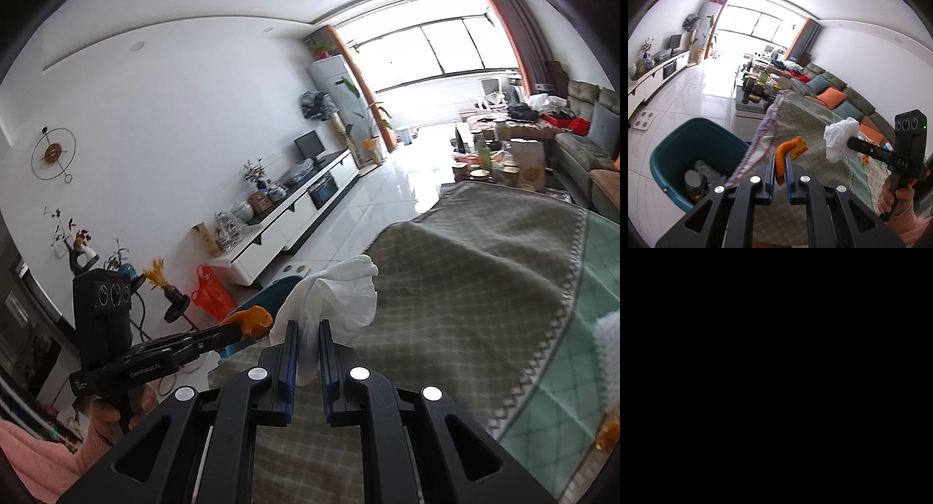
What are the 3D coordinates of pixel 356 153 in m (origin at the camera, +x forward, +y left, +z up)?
(2.828, -0.668, 1.490)

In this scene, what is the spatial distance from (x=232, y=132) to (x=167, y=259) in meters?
1.262

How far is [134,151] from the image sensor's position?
127.4cm

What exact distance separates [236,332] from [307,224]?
187.6 centimetres

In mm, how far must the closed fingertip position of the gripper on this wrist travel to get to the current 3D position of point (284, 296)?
324

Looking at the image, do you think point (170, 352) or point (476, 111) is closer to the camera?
point (170, 352)

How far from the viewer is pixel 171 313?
135.2 centimetres

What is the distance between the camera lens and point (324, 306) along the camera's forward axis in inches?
4.53

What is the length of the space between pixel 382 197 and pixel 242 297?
1529 millimetres

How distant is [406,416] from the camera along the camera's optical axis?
2.37 inches

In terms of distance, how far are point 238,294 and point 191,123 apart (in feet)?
4.892

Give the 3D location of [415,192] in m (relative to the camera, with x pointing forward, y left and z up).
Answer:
(1.879, -0.962, 0.651)

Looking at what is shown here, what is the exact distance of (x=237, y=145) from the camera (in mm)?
1890

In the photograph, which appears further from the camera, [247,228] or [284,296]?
[247,228]

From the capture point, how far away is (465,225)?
0.230 metres

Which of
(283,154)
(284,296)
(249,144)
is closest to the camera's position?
(284,296)

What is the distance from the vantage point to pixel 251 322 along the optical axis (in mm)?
209

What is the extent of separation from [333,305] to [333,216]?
215.8cm

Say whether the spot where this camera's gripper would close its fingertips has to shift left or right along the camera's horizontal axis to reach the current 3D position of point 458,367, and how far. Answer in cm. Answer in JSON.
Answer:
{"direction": "right", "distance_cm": 10.5}

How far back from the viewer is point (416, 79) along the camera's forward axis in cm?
299.5

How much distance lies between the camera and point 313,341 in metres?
0.112

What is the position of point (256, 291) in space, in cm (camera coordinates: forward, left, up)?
(174.2, 36.9, -18.0)

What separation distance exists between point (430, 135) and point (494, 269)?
13.007 ft

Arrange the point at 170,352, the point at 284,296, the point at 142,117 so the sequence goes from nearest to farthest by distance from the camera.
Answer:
1. the point at 170,352
2. the point at 284,296
3. the point at 142,117

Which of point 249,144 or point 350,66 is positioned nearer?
point 249,144

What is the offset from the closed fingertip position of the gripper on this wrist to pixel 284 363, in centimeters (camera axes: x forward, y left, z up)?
(-4.2, 1.0, -0.1)

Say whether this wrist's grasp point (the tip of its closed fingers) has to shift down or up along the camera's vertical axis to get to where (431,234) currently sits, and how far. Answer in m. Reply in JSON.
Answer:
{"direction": "up", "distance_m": 0.071}
